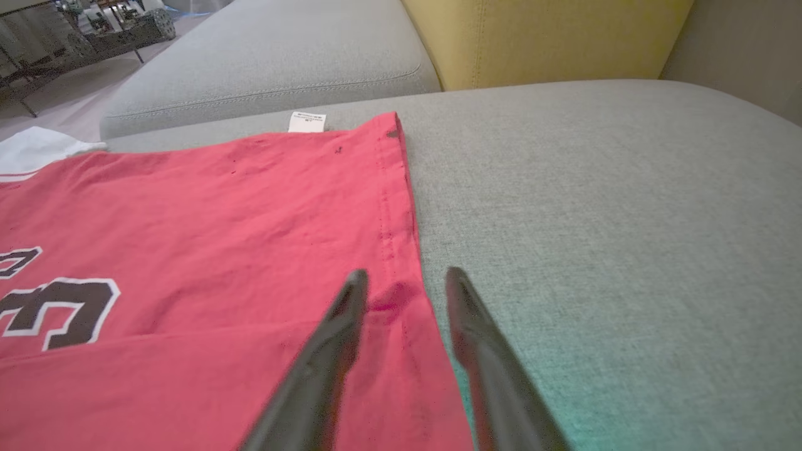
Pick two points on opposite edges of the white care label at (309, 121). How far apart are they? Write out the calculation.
True size: about 2.8 cm
Opposite edges: (290, 121), (324, 122)
Size in pixels = sqrt((324 - 290)^2 + (122 - 121)^2) = 34 px
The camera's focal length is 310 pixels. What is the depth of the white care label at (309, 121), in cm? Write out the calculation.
Depth = focal length * true size / size in pixels = 310 * 2.8 / 34 = 25.5 cm
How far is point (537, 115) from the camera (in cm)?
24.7
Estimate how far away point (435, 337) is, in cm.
11.6
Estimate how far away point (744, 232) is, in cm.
15.2
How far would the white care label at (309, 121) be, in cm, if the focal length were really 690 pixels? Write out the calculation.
Depth = focal length * true size / size in pixels = 690 * 2.8 / 34 = 56.8 cm
